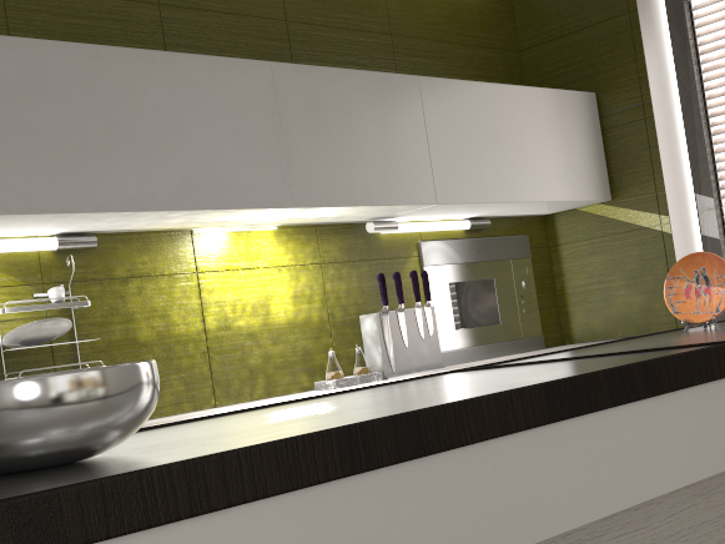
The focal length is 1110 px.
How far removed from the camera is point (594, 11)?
14.6 ft

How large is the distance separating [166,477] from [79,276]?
2.14 m

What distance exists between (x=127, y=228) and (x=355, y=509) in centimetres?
209

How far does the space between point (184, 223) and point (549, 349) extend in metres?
1.70

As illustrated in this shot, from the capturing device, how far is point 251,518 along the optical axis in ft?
3.54

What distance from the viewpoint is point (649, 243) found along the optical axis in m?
4.33

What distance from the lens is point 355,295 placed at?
12.5ft

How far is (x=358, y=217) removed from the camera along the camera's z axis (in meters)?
3.71

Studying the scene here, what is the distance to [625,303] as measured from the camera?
14.5 feet

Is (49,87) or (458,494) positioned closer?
(458,494)

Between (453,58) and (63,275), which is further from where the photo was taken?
(453,58)

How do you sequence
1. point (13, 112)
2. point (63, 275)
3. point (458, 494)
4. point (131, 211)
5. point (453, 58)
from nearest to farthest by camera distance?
point (458, 494), point (13, 112), point (131, 211), point (63, 275), point (453, 58)

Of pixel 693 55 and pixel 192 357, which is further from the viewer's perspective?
pixel 693 55

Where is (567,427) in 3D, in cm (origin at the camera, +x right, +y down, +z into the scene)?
(27, 21, 147)

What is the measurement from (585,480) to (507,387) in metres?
0.16

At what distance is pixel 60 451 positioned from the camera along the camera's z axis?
1185mm

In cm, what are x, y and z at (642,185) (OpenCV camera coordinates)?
(108, -33, 434)

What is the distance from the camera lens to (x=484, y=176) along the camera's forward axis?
12.7 ft

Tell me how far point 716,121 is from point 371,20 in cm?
140

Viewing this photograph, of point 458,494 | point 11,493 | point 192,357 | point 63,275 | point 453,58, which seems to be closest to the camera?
point 11,493

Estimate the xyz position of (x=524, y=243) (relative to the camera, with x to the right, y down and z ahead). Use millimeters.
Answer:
(655, -112, 4510)

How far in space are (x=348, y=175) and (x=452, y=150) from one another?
518mm

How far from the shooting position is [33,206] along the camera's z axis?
2.61 meters
